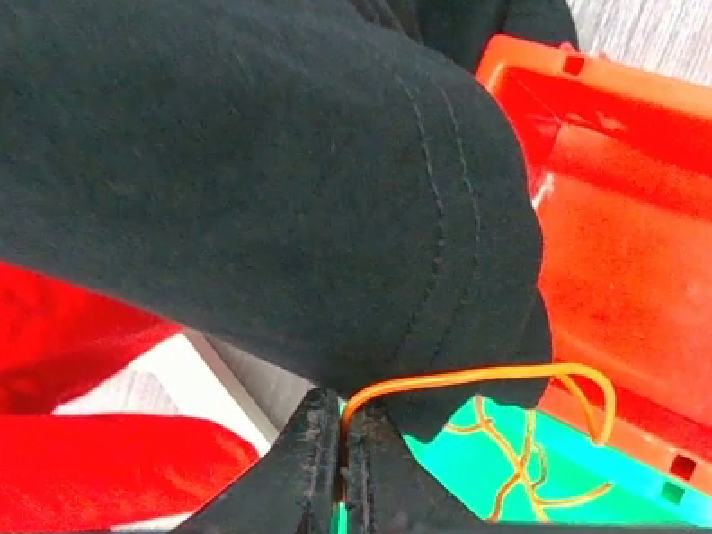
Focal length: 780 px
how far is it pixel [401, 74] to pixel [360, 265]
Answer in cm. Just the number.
3.3
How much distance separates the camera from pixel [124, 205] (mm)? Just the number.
104
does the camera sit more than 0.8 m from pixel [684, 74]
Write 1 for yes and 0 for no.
0
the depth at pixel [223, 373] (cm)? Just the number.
42.8
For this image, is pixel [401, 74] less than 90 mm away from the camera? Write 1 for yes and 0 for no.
0
